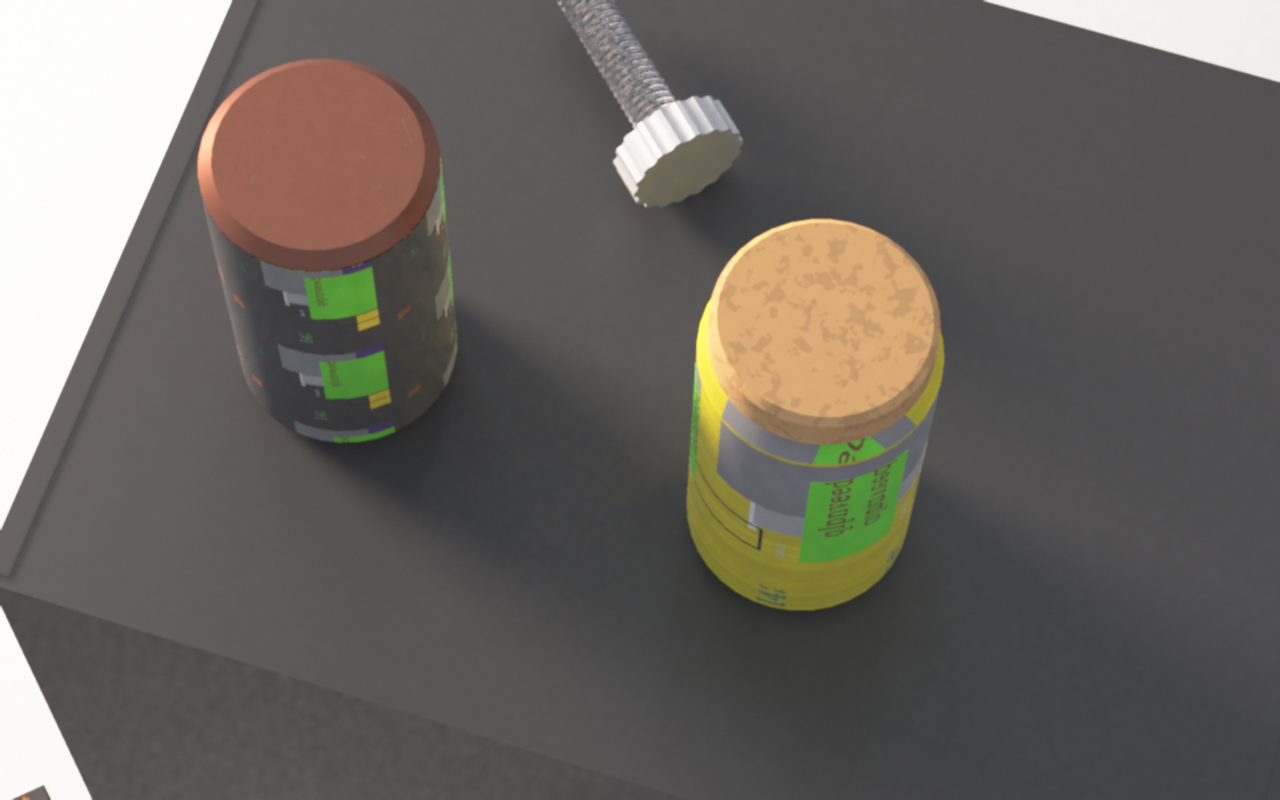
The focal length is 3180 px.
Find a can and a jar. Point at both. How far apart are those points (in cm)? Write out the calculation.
Can: pixel (332, 247), depth ≈ 85.3 cm
Jar: pixel (811, 412), depth ≈ 82.2 cm
Difference across the image ≈ 13.4 cm
Depth difference = 85.3 − 82.2 = 3.1 cm
Straight-line distance = √(difference across the image² + depth difference²) = √(13.4² + 3.1²) = 13.8 cm
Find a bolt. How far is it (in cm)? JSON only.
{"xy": [662, 124], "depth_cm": 96.7}
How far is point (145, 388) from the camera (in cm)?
96.9
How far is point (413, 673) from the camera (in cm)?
93.2
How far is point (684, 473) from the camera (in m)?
0.96
